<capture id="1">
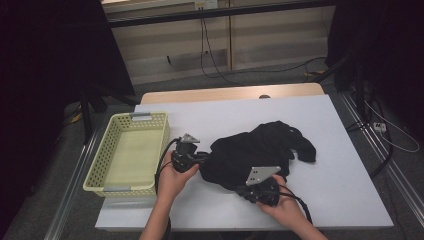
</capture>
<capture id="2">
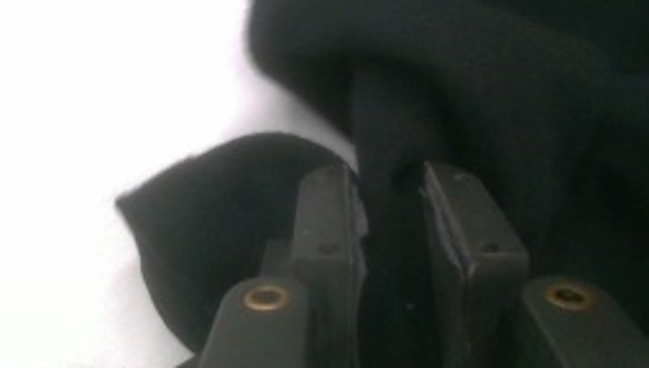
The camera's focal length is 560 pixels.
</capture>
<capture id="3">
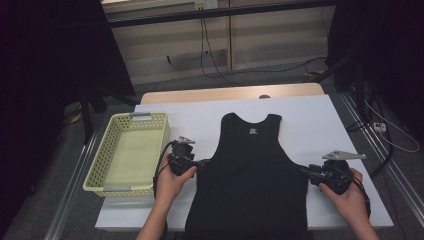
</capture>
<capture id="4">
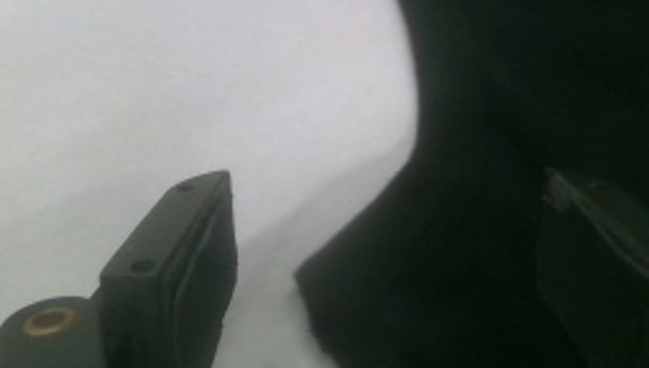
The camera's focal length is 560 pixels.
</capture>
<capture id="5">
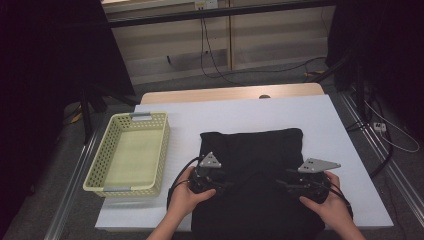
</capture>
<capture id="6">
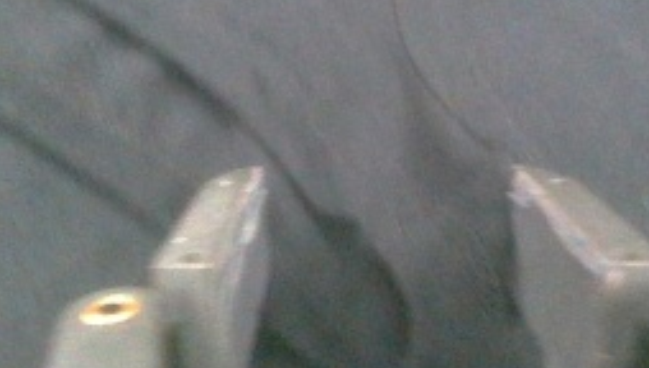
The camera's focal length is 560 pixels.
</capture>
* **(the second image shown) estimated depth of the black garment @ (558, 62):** 0.12 metres
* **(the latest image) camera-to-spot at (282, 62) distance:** 0.14 metres
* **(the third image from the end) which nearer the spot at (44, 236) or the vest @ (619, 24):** the spot at (44, 236)
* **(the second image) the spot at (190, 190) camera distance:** 0.11 metres
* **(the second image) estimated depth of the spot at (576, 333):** 0.06 metres
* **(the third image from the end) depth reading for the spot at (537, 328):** 0.12 metres
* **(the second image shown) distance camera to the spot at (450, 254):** 0.08 metres
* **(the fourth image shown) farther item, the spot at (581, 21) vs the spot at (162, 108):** the spot at (581, 21)
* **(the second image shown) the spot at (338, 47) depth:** 0.13 metres
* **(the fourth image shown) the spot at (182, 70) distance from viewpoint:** 0.14 metres
